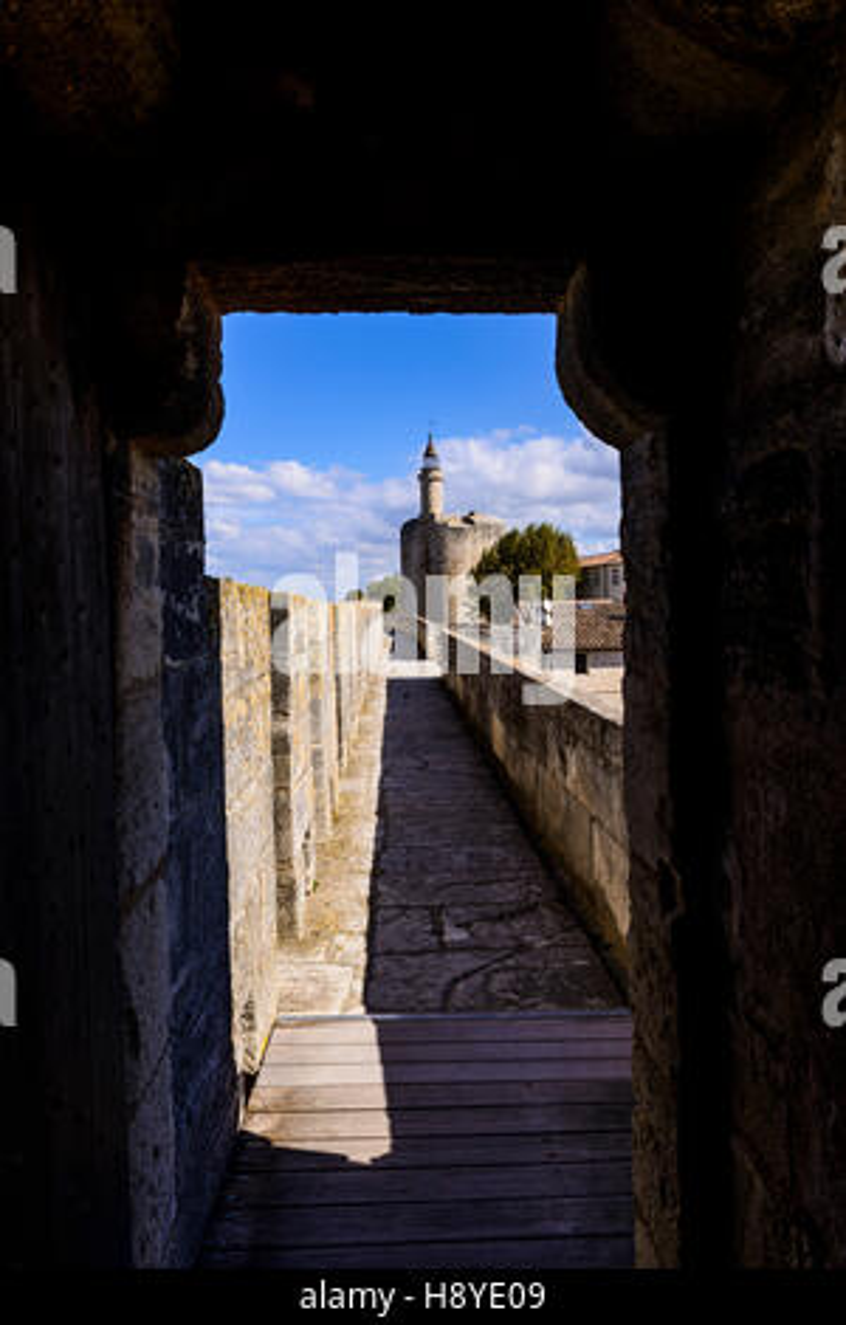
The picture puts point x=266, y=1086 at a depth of 2.82 m.
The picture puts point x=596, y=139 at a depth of 1.55 m.
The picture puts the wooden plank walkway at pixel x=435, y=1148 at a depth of 2.55 m.
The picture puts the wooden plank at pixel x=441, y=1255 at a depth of 2.22 m.
